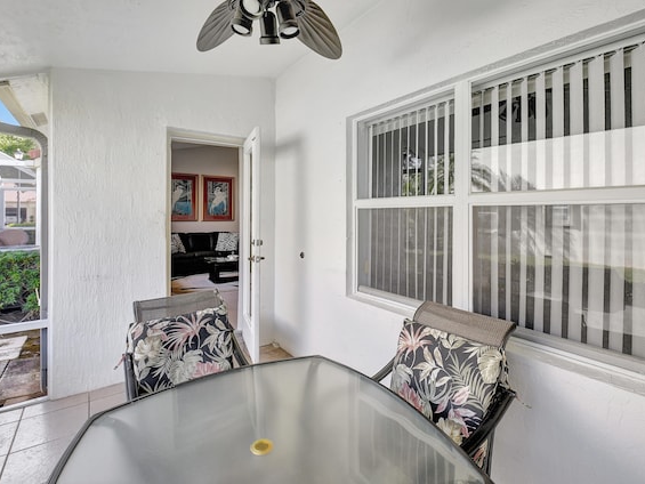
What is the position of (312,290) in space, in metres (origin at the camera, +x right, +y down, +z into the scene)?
(-0.09, 0.43, 3.06)

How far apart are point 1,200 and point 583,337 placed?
365 cm

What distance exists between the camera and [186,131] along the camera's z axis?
3075 mm

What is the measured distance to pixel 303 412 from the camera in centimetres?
132

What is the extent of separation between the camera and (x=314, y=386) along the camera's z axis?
1.51 m

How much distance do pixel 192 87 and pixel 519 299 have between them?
119 inches

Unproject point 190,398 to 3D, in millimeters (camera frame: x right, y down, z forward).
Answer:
(-537, 637, 1388)

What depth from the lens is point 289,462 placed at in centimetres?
105

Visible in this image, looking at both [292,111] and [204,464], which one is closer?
[204,464]

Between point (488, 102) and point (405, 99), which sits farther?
point (405, 99)

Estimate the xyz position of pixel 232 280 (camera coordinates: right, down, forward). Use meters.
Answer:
(-1.65, 0.70, 6.27)

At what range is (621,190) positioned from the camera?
132 cm

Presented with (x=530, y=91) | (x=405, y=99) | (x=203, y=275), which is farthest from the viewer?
(x=203, y=275)

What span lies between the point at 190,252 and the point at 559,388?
6.56 meters

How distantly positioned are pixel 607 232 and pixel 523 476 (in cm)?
114

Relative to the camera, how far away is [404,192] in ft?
7.47

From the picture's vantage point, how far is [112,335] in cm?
277

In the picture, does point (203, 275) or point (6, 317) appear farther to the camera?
point (203, 275)

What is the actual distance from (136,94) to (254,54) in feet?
3.36

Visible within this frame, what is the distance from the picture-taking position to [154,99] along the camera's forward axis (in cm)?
289

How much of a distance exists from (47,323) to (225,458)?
94.9 inches

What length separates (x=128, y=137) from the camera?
278cm

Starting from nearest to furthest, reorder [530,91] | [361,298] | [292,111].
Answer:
[530,91] < [361,298] < [292,111]
